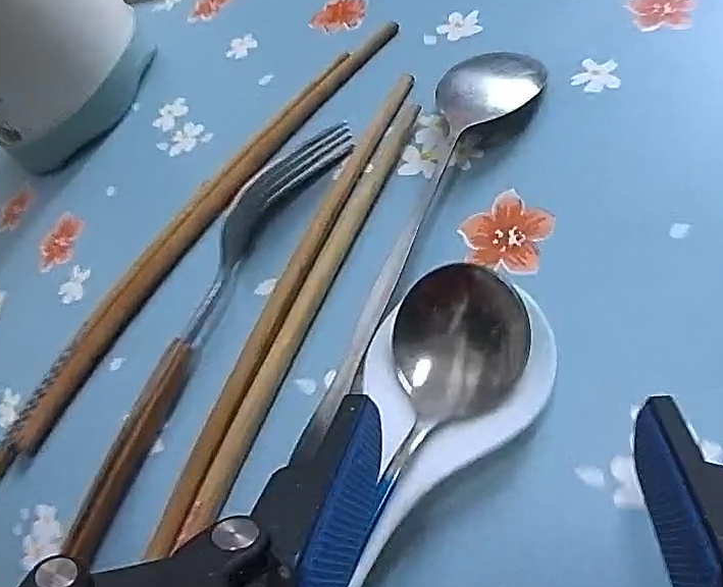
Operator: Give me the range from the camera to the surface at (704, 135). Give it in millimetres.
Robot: 184 millimetres.
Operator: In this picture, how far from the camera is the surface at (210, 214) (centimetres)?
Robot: 24.5 centimetres.
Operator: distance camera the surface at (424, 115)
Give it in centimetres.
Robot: 23.3 centimetres.
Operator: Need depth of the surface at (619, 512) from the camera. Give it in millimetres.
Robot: 147 millimetres.
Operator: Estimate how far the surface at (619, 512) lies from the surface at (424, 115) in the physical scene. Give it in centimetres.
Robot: 15.8 centimetres.
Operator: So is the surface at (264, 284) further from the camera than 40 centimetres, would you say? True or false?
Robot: False.
